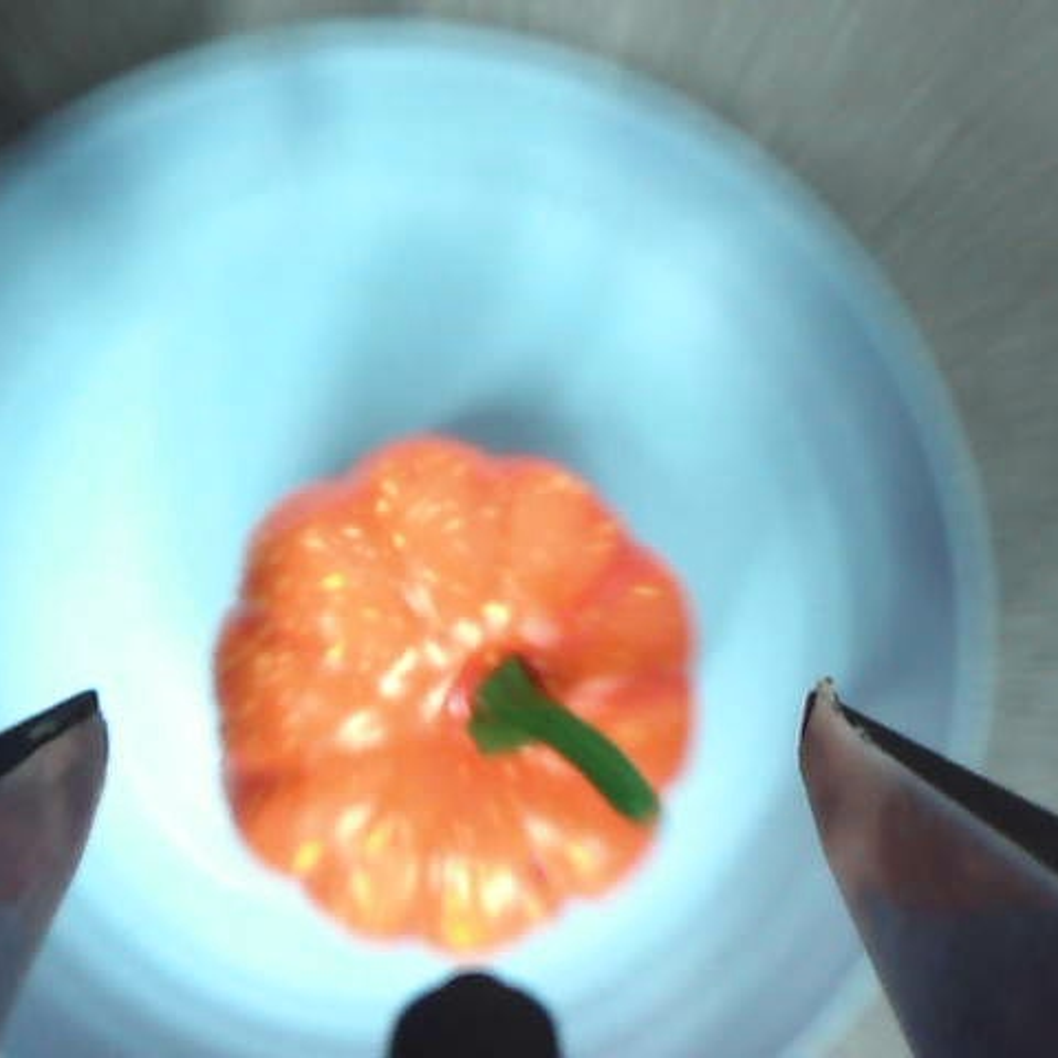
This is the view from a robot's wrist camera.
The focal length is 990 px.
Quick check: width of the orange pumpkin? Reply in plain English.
The breadth of the orange pumpkin is about 2.7 inches.
